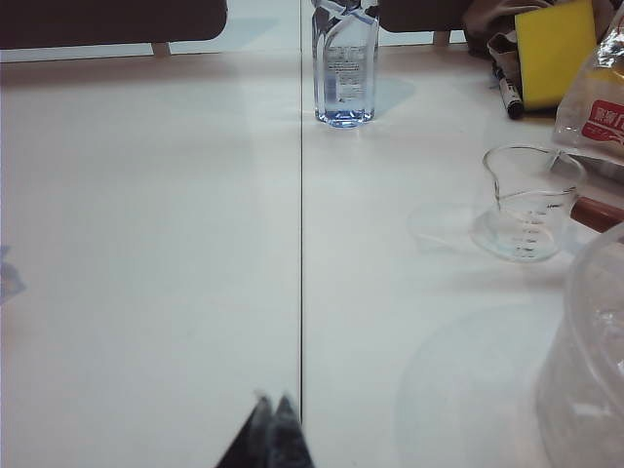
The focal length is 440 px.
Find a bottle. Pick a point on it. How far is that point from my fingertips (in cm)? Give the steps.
Where the fingertips would meet: pixel (276, 405), depth ~ 9.6 cm
Bottle: pixel (345, 26), depth ~ 39.1 cm
Ahead = object depth - fingertip depth = 39.1 - 9.6 = 29.5 cm
Right of the fingertips ~ 3.4 cm
Down from the fingertips ~ -21.8 cm
Distance = sqrt(ahead**2 + right**2 + down**2) = sqrt(29.5**2 + 3.4**2 + (-21.8)**2) = 36.8 cm
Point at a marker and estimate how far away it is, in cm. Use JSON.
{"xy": [512, 101], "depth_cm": 44.8}
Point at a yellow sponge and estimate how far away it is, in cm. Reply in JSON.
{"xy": [556, 34], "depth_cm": 43.6}
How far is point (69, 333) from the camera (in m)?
0.253
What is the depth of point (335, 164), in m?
0.392
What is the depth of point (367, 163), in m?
0.392
